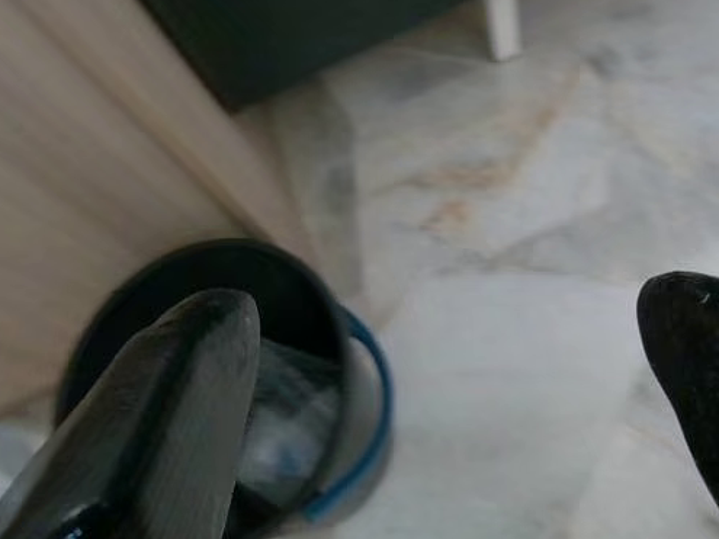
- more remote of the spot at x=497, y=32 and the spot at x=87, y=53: the spot at x=497, y=32
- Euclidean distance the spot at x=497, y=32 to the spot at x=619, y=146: 9.6 inches
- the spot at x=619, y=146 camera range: 32.2 inches
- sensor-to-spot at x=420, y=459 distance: 28.1 inches
